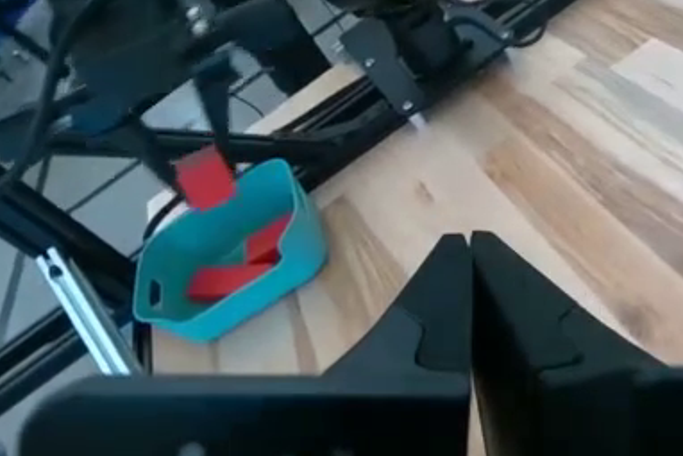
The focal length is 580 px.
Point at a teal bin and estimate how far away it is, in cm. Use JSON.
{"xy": [199, 240], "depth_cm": 53.8}
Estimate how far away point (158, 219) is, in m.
0.630
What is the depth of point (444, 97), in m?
0.546
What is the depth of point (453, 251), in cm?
9.6
